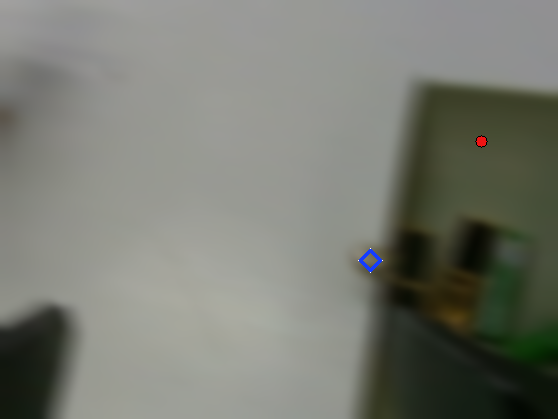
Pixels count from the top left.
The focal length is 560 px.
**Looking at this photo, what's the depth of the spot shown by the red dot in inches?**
13.4

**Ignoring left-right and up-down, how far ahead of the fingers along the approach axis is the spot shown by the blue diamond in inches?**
5.0

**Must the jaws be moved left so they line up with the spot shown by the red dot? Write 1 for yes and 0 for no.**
0

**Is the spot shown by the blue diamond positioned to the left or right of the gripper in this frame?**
right

